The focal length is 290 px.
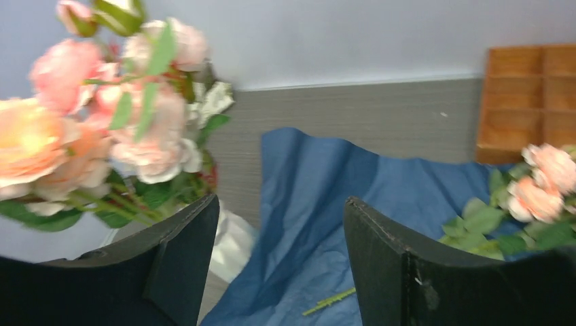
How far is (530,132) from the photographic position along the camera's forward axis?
0.505 meters

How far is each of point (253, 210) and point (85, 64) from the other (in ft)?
1.392

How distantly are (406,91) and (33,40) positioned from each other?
0.824 meters

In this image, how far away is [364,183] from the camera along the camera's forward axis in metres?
0.550

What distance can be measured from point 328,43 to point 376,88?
157 millimetres

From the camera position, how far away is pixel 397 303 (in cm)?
7.9

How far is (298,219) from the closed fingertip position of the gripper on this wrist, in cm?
30.9

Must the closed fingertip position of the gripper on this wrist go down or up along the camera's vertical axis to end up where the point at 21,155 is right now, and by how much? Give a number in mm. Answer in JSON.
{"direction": "up", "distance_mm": 24}

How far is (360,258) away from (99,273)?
91 mm

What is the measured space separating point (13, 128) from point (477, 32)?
2.368 ft

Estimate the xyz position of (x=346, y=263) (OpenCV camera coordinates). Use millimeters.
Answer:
(105, 164, 494)

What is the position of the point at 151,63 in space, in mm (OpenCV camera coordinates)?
(-90, -70, 198)

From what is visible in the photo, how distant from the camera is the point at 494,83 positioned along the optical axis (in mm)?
556

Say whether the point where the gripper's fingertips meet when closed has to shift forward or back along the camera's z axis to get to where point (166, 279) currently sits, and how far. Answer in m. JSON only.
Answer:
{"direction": "back", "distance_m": 0.064}

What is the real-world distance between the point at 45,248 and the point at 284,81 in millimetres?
712

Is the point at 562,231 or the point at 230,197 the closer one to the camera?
the point at 562,231

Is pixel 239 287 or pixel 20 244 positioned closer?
pixel 239 287

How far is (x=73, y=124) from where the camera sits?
196 mm

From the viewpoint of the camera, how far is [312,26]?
670mm

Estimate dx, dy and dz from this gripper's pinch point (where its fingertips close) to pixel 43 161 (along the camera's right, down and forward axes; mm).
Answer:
(-126, -21, 6)

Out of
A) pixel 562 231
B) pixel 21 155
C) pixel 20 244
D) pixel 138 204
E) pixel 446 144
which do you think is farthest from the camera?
pixel 20 244

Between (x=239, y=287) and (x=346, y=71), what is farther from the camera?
(x=346, y=71)

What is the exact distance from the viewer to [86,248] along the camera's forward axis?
740 mm

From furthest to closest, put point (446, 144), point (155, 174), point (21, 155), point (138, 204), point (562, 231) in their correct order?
point (446, 144) → point (562, 231) → point (138, 204) → point (155, 174) → point (21, 155)

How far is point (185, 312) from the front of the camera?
10.2 centimetres

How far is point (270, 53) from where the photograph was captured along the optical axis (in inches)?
30.25

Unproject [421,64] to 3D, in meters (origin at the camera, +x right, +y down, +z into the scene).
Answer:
(0.313, -0.234, 0.666)
